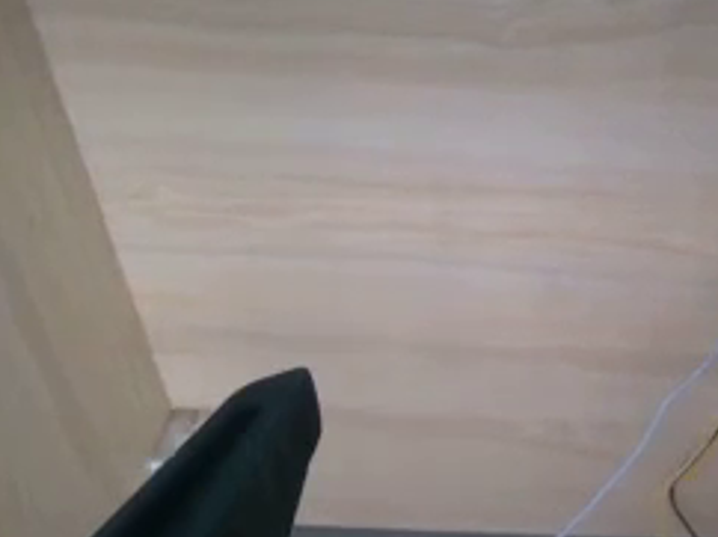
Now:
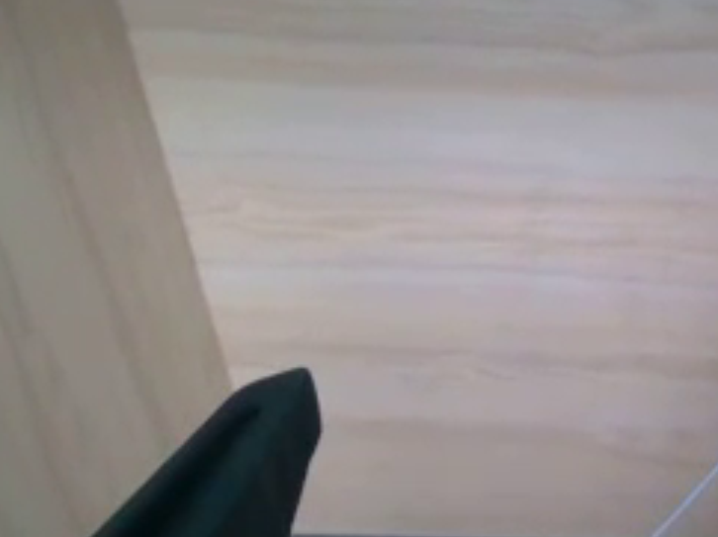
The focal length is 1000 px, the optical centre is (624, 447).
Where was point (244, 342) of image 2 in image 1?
[169, 329]
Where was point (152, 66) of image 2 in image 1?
[59, 52]
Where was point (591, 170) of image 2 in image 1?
[503, 161]
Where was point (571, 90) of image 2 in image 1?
[477, 80]
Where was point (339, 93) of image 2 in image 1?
[247, 81]
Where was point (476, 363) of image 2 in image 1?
[400, 353]
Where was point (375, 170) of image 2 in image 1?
[287, 158]
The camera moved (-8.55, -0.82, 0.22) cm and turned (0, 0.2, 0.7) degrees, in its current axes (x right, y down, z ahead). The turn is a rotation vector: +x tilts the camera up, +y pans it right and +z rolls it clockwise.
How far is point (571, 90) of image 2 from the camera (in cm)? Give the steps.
In image 1: (477, 80)
Lens distortion: small
Corrected for the turn = (477, 80) rotated by (0, -0.2, -0.7) degrees = (469, 82)
Shift in x = 469 − 571 = -102 px
Pixels from centre = 469 − 624 = -155 px
Depth = (focal length × move right − pixels from centre × move ahead) ÷ shift = (1000 × (-8.55) − (-155) × 0.22) ÷ (-102) = (-8550 − (-34.1)) ÷ (-102) = -8515.9 ÷ (-102) = 83.5 cm
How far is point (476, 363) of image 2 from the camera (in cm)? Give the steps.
In image 1: (400, 353)
Lens distortion: small
Corrected for the turn = (400, 353) rotated by (0, -0.2, -0.7) degrees = (395, 356)
Shift in x = 395 − 476 = -81 px
Pixels from centre = 395 − 624 = -229 px
Depth = (focal length × move right − pixels from centre × move ahead) ÷ shift = (1000 × (-8.55) − (-229) × 0.22) ÷ (-81) = (-8550 − (-50.38)) ÷ (-81) = -8499.62 ÷ (-81) = 104.9 cm
